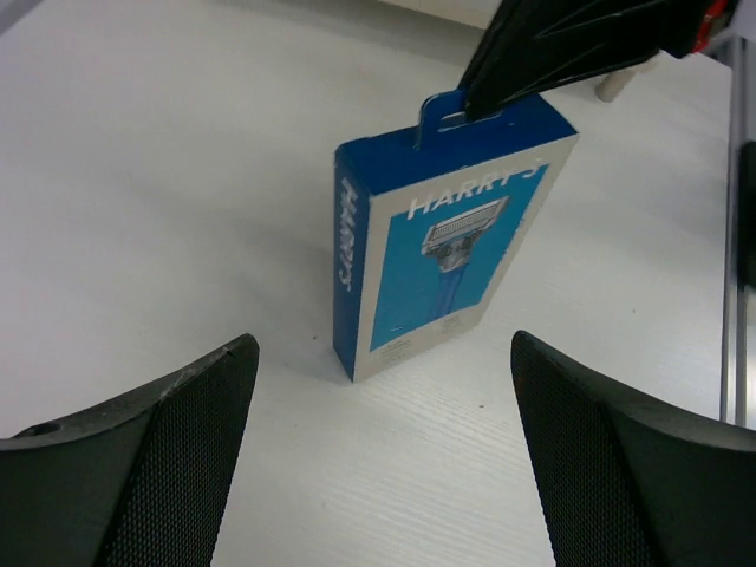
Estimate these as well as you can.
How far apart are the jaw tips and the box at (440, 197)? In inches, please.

approx 3.1 inches

